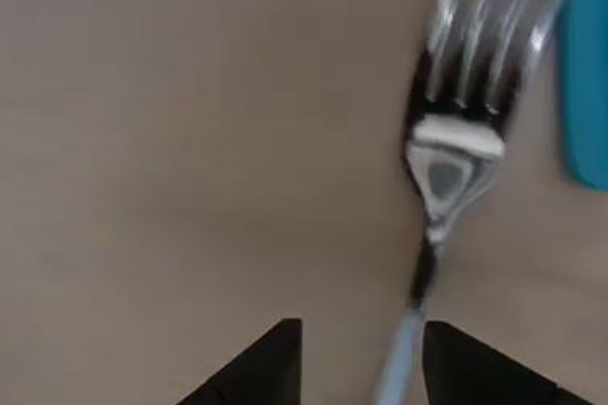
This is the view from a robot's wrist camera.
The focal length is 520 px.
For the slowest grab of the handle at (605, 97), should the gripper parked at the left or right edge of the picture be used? Left
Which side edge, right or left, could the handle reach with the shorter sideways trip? Right
